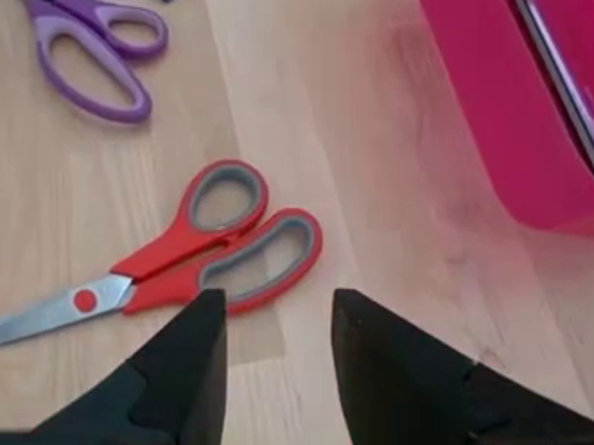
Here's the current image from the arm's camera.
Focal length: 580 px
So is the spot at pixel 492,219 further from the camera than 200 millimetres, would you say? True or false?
true

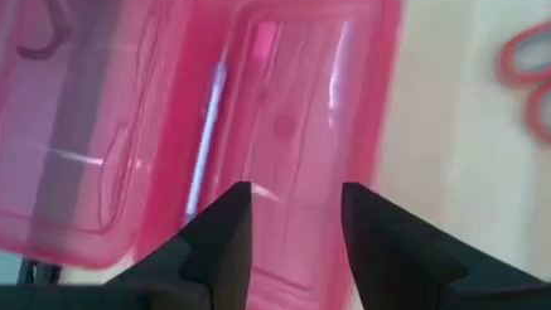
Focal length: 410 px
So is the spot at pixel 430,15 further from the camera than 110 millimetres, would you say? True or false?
true

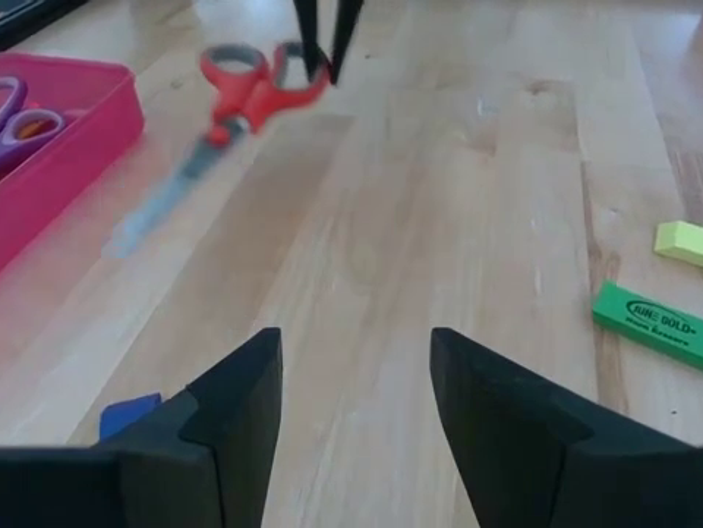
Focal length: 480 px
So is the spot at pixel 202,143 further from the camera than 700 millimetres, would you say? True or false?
false

